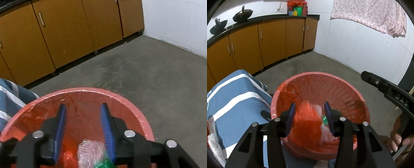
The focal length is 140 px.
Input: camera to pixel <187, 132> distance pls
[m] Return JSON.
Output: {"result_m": 0.646}
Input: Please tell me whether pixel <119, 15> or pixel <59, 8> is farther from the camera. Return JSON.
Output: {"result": "pixel <119, 15>"}
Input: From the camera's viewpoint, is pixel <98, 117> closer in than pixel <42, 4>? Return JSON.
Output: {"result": true}
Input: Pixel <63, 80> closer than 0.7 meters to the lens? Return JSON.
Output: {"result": false}
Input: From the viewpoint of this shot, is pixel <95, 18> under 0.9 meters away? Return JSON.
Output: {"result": false}
